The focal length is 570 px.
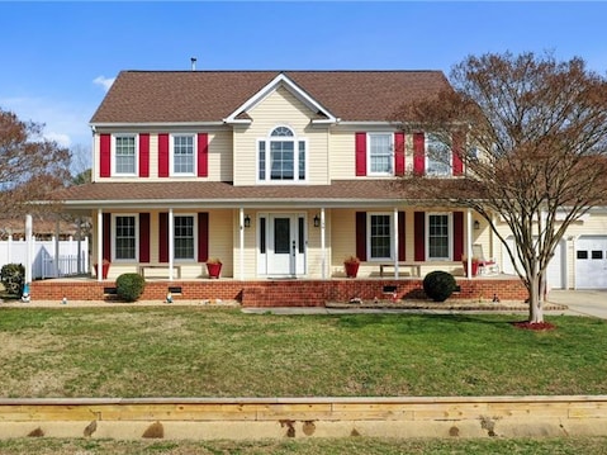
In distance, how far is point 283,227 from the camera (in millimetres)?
19161

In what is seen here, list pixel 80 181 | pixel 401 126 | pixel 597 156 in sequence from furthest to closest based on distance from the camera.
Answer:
pixel 80 181 > pixel 401 126 > pixel 597 156

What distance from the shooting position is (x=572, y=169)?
11.8 metres

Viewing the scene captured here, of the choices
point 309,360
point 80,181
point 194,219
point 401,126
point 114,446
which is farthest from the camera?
point 80,181

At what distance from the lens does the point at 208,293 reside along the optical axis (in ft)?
56.6

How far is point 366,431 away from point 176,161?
1445 centimetres

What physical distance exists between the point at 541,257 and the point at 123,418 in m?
9.55

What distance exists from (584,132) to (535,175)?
1206 millimetres

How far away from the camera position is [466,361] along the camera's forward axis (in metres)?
9.59

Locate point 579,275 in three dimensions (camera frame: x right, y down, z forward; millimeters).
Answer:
(10952, 1913, 23162)

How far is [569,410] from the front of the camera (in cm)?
775

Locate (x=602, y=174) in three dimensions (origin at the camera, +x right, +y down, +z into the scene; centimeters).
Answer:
(585, -104, 1145)

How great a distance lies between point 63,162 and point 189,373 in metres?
8.44

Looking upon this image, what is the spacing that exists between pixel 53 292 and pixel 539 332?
44.3ft

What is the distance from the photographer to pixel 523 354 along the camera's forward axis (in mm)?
10145

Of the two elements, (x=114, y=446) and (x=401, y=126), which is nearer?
(x=114, y=446)

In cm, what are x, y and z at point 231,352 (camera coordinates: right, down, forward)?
(-128, 221, 997)

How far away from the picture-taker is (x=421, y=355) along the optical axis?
9904 millimetres

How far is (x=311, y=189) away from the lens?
61.2 ft

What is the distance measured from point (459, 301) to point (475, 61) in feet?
24.7

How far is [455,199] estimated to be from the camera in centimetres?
1307

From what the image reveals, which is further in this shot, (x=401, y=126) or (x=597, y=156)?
(x=401, y=126)
